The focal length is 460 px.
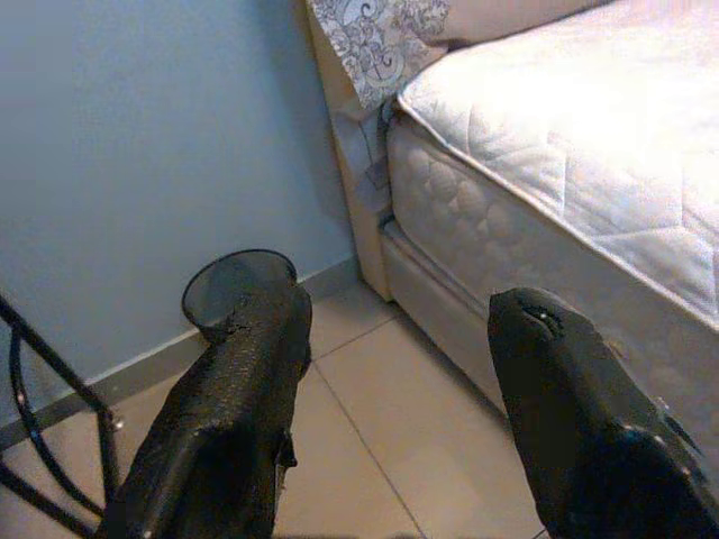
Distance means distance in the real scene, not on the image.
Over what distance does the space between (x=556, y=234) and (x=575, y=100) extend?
191 millimetres

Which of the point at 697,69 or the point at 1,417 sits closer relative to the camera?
the point at 697,69

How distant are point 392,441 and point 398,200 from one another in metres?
0.443

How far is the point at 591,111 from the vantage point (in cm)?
54.8

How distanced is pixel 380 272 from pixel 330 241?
0.456ft

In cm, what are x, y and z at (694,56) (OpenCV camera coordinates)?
(45.8, -29.8, 62.5)

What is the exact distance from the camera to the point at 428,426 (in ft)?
2.773

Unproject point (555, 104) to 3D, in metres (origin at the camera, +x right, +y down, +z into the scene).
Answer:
(0.245, -0.213, 0.577)

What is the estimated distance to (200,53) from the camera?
2.614 feet

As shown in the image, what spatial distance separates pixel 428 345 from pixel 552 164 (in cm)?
52.5

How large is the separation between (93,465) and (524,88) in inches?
38.14

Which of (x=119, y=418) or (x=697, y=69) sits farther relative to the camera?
(x=119, y=418)

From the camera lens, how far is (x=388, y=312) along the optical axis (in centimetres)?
105.6

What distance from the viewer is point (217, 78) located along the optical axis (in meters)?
0.822

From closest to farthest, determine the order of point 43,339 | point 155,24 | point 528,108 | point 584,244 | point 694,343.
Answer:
point 694,343 → point 584,244 → point 528,108 → point 155,24 → point 43,339

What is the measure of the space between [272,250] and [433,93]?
48.3 centimetres

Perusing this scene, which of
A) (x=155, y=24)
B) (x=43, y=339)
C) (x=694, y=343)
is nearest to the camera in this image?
(x=694, y=343)

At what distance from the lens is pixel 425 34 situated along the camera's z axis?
2.463 feet

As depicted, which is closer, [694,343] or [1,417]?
[694,343]

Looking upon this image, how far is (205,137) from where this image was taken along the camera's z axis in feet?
2.787

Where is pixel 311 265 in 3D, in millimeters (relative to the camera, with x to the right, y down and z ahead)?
(-118, -15, 1051)

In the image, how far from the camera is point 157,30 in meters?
0.760

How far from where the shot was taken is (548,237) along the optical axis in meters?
0.534
